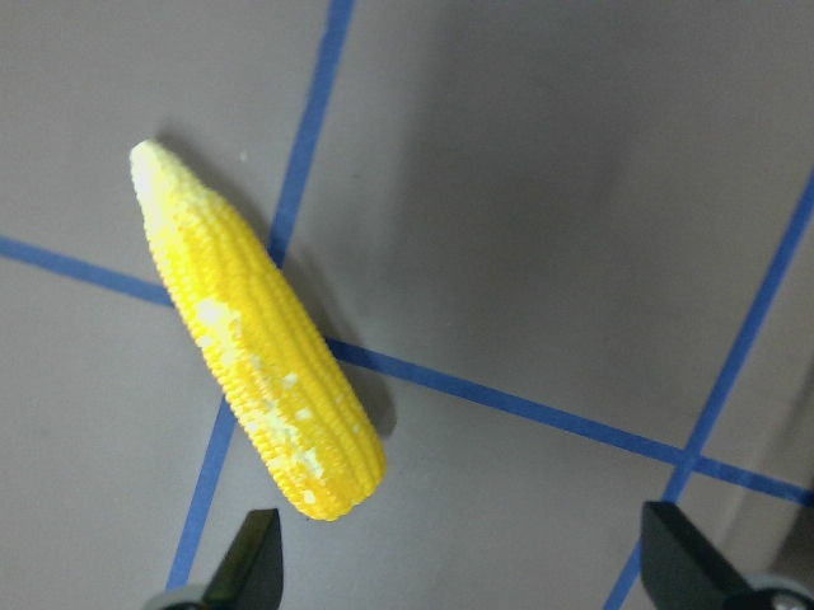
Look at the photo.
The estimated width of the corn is 46 mm.
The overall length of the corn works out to 184 mm.
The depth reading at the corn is 256 mm.
